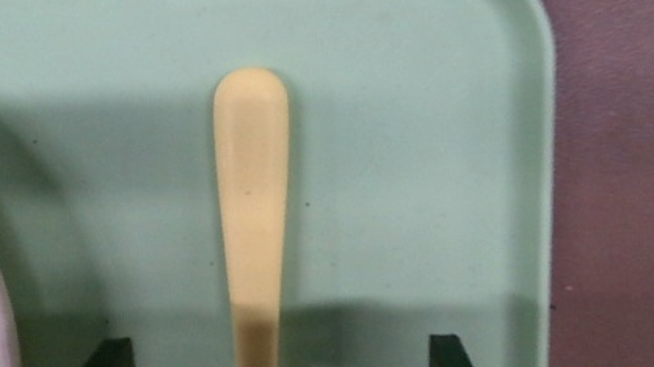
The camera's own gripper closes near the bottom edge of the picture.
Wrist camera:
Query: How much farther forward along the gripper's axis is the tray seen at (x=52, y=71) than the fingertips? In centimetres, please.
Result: 3.0 cm
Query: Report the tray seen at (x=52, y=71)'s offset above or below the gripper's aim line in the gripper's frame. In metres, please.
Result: 0.077 m up
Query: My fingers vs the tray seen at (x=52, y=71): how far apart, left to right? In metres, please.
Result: 0.071 m left
